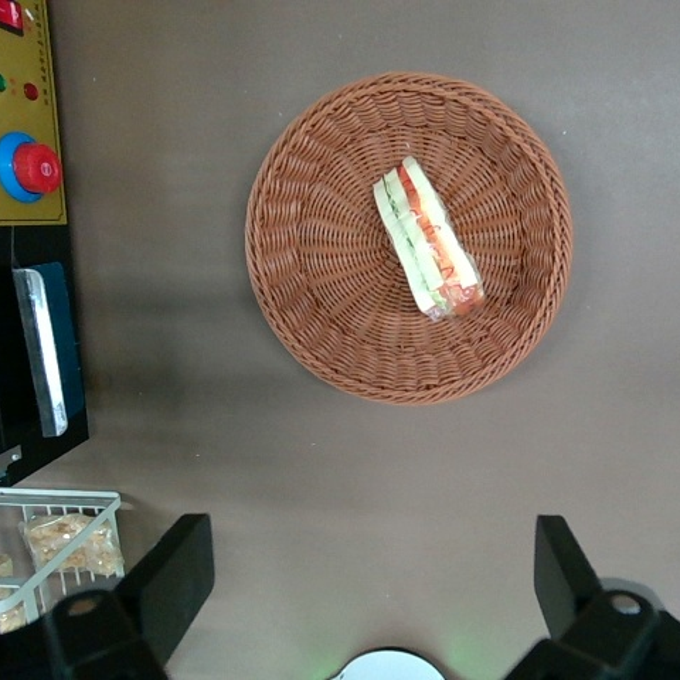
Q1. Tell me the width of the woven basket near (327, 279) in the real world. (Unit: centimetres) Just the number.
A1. 29.0

